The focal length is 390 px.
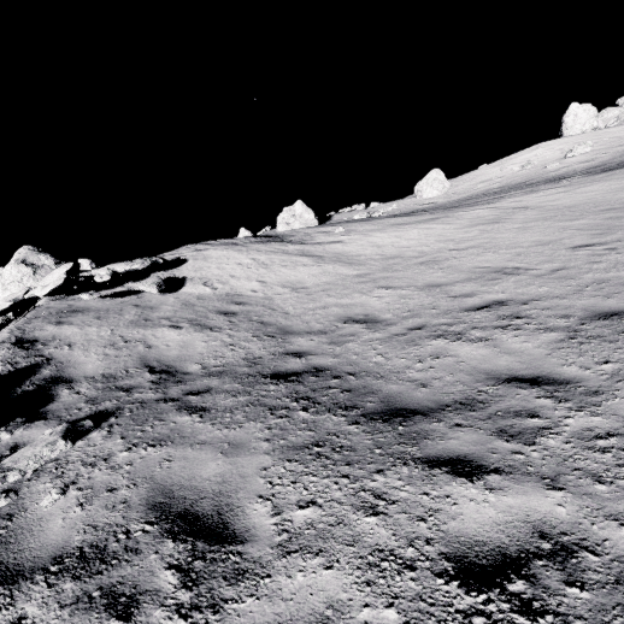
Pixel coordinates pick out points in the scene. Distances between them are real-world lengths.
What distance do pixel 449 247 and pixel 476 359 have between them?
28.3 feet

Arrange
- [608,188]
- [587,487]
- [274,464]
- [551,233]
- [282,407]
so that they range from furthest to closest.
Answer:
[608,188], [551,233], [282,407], [274,464], [587,487]

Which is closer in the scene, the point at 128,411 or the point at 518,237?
the point at 128,411

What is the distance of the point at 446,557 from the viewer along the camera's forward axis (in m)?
2.72

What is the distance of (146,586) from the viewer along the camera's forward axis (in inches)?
116

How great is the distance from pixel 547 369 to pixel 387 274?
7325 millimetres

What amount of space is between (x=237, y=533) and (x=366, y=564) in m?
1.14

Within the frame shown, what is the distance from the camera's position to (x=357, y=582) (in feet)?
8.75

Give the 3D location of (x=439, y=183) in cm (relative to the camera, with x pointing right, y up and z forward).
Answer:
(1221, 1222, 3679)

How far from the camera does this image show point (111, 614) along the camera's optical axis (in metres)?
2.79

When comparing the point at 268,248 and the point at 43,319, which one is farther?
the point at 268,248

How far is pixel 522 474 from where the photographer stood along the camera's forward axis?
131 inches

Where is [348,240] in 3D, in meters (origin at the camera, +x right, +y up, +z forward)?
(1.68, 3.20, 17.44)

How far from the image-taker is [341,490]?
11.4ft

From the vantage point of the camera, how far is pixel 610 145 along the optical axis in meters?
29.9

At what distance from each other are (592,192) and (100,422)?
67.1 ft

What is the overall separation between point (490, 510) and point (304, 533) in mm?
1535

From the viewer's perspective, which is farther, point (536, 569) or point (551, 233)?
point (551, 233)

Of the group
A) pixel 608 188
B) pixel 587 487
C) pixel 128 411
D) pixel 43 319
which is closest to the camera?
pixel 587 487

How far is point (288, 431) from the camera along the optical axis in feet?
15.0

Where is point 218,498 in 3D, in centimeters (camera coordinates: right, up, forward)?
(-89, -178, 366)

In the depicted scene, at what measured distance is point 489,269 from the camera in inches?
399

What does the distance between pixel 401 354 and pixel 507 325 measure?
1.93 meters
